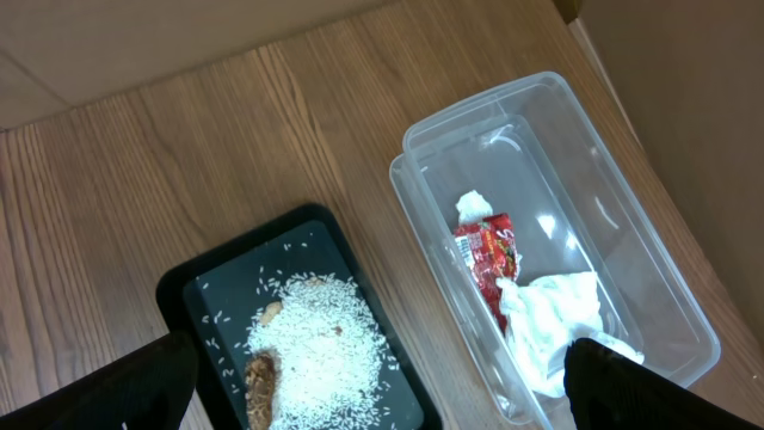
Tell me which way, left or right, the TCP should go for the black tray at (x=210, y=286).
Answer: left
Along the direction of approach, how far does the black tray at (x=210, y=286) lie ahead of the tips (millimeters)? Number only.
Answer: 259
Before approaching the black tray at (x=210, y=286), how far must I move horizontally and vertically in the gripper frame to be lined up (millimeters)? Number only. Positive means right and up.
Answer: -181, -170
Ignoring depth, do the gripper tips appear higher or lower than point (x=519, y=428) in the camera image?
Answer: higher
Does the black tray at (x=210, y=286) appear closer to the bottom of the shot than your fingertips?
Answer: no
